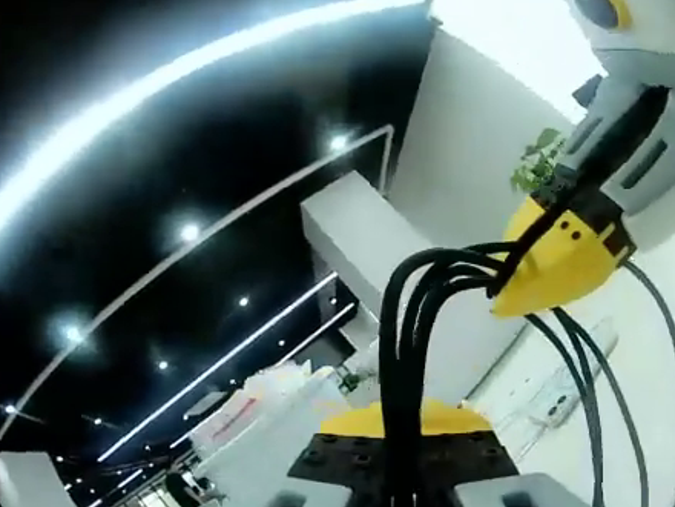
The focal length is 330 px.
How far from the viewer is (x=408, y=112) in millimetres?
3525

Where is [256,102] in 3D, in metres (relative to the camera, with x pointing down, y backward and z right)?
(-1.174, -2.334, -0.690)

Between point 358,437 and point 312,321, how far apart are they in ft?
19.68

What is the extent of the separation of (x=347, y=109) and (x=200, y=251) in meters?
2.08

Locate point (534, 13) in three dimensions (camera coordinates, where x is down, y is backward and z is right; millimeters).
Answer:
(-1800, -1560, 1342)

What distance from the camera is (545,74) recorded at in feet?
6.03

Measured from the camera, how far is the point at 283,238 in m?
3.99

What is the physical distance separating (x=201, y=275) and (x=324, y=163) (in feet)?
6.10

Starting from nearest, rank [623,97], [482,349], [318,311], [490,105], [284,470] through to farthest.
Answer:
[623,97], [284,470], [482,349], [490,105], [318,311]

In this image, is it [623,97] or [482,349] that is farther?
[482,349]

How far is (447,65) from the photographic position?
2613mm

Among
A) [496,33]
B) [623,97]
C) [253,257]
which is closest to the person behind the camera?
[623,97]

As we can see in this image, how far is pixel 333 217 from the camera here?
3312 millimetres

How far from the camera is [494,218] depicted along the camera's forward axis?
128.93 inches

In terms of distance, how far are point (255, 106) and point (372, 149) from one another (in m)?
1.80

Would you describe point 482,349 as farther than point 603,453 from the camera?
Yes

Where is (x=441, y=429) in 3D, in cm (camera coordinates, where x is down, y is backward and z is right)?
(5.1, -7.9, 2.7)

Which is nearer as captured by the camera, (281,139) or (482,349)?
(482,349)

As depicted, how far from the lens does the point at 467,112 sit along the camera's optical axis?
109.11 inches

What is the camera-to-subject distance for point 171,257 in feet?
8.72

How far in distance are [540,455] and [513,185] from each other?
764 millimetres

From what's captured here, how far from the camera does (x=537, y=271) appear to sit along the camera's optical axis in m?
0.10

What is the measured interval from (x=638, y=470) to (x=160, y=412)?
603.5 cm
